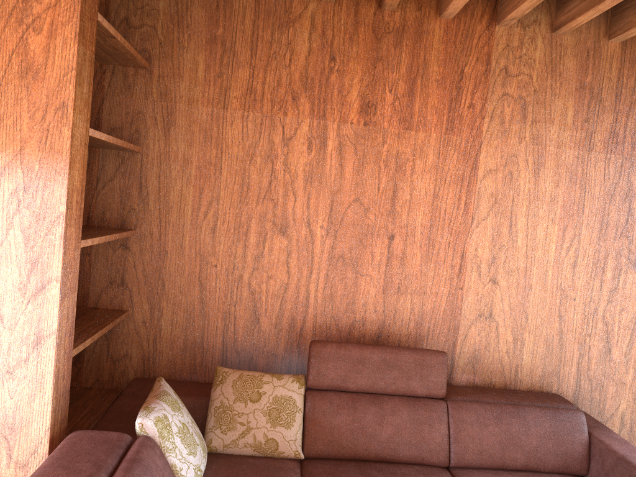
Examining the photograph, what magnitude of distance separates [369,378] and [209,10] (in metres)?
1.81

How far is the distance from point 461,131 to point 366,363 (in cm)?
118

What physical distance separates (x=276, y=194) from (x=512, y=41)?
1.34 m

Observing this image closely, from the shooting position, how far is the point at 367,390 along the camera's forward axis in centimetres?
244

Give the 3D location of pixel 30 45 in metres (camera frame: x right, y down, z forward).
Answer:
(-0.90, -0.59, 1.66)

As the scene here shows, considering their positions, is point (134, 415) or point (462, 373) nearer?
point (134, 415)

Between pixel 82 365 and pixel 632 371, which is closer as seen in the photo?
pixel 82 365

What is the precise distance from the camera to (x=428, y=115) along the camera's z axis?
8.58 feet

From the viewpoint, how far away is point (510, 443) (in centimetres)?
239

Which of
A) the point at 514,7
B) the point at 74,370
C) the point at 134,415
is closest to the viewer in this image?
the point at 134,415

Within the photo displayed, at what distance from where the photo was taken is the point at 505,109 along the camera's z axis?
2.64m

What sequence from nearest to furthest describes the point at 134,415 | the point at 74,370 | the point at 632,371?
the point at 134,415 → the point at 74,370 → the point at 632,371

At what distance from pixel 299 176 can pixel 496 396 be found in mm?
1380

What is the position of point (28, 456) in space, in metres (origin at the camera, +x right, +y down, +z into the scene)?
(-0.95, 0.68, 1.75)

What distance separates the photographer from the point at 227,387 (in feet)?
7.66

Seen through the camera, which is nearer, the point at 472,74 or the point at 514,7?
the point at 514,7

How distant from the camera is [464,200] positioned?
266cm

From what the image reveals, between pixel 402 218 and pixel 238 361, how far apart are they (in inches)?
41.0

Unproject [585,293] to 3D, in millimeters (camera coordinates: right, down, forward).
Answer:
(1286, 258, 2741)

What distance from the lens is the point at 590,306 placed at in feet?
9.02

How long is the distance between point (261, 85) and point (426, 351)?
4.71 ft

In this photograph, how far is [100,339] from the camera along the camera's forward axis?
2.57m

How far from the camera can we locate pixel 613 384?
110 inches
